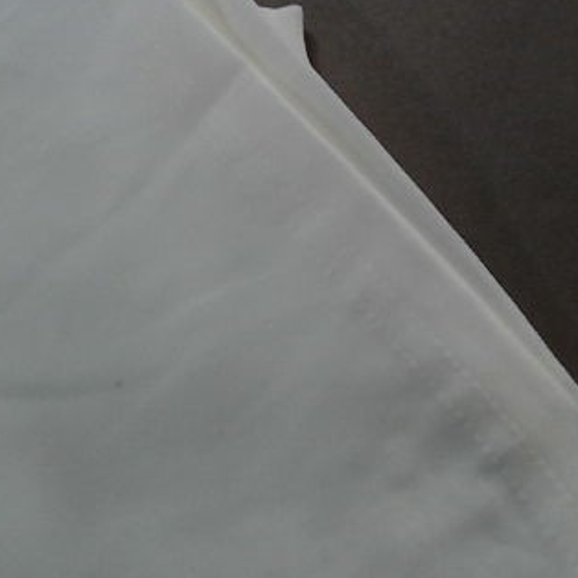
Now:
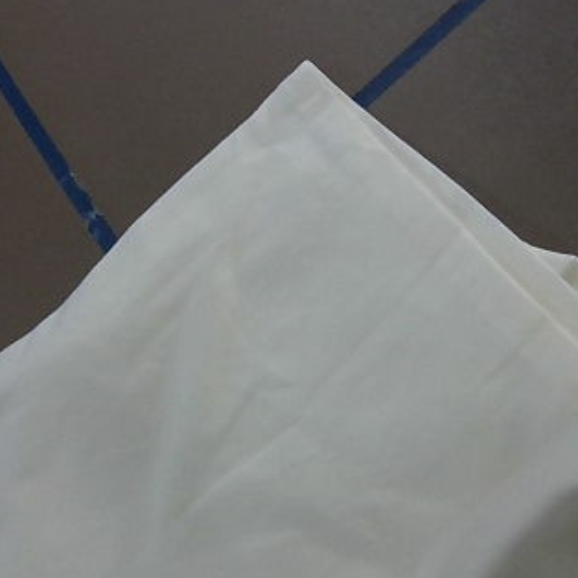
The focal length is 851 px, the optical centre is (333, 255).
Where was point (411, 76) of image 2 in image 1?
out of view
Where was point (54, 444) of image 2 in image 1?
out of view
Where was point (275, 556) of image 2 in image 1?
out of view
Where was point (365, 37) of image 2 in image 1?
out of view
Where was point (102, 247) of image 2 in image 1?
out of view
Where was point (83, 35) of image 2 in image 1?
out of view
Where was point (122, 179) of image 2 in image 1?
out of view
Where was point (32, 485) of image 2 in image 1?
out of view
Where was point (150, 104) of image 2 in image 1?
out of view
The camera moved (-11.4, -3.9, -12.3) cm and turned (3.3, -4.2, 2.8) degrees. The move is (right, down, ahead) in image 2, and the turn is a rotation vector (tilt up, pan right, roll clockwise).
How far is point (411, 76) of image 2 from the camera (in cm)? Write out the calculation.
Same point in image 1: out of view, so can't triangulate
Depth ≈ 40.2 cm
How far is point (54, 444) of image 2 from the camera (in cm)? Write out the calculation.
Same point in image 1: out of view, so can't triangulate
Depth ≈ 40.1 cm
